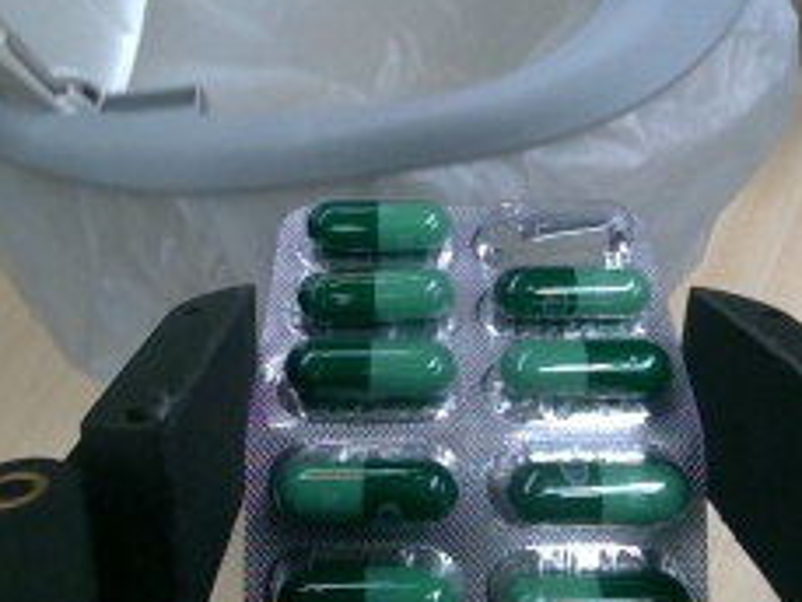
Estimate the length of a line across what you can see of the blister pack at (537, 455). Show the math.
True size ≈ 5.2 cm
Edges: (246, 455), (702, 455)
Apparent size = 702 - 246 = 456 px
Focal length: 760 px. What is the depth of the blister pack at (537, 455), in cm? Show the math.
Depth = focal length × true size / apparent size = 760 × 5.2 / 456 = 8.7 cm
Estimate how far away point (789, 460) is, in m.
0.078
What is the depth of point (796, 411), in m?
0.076
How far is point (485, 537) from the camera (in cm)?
8.2
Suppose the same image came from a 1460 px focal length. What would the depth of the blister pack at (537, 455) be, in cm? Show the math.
Depth = focal length × true size / apparent size = 1460 × 5.2 / 456 = 16.6 cm
